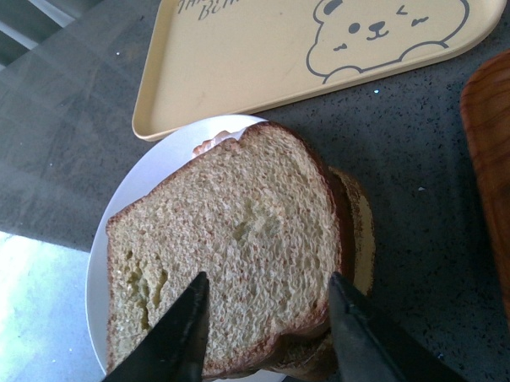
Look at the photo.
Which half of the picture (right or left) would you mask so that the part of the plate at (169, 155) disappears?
left
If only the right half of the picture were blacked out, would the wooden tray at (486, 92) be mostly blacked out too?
yes
